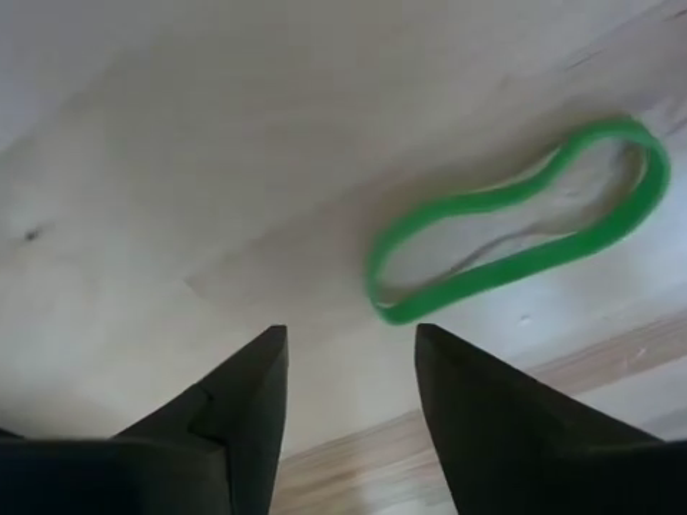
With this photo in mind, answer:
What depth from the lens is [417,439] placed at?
7.16 inches

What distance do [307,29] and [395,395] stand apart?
0.119 metres

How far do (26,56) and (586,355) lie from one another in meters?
0.168

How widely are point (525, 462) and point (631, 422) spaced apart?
0.169 m

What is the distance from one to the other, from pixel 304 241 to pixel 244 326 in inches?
1.30

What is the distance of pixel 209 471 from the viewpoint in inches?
1.89

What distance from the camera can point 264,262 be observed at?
0.107 m

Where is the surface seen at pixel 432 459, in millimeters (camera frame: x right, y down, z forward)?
(37, 85, 196)

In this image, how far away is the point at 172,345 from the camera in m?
0.122

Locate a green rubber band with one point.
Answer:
[518,215]

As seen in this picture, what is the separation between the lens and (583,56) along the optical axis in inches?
3.38

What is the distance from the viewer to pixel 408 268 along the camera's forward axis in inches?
4.55

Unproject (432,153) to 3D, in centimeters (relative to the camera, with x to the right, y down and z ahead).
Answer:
(1.8, -2.1, 9.4)

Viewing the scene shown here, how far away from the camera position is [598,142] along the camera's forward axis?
99mm

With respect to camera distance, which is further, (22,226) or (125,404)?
(125,404)

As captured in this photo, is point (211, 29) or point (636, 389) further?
point (636, 389)

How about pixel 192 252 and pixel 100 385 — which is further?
pixel 100 385

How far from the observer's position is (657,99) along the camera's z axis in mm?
94
